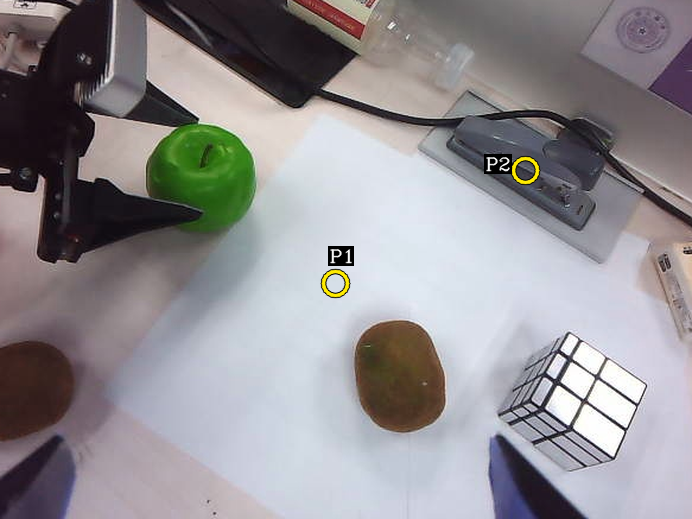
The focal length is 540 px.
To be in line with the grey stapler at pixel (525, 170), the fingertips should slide 0.171 m to the right.
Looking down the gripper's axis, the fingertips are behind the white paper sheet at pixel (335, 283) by 0.278 m.
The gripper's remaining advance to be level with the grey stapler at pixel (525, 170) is 0.370 m.
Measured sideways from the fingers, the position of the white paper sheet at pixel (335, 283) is 0.007 m to the right.
